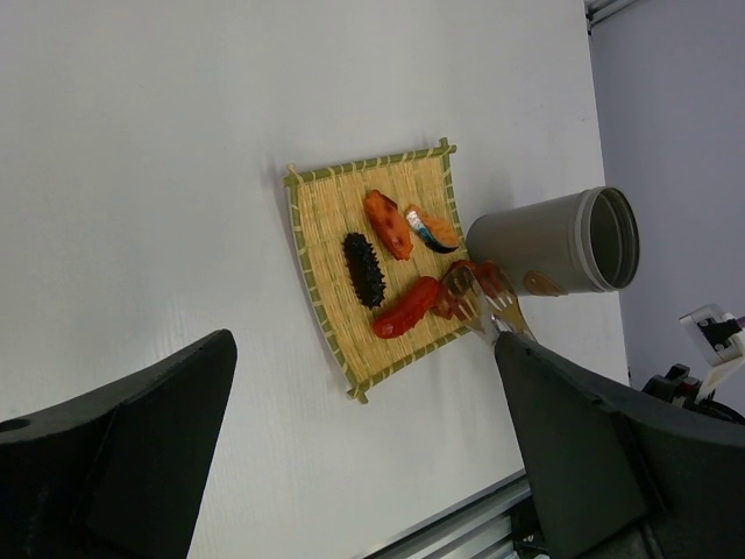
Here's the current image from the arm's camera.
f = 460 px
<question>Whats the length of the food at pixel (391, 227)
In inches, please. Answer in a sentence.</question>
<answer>It measures roughly 2.9 inches.</answer>
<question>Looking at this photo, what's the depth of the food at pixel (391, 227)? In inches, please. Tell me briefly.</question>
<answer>Around 17.7 inches.</answer>
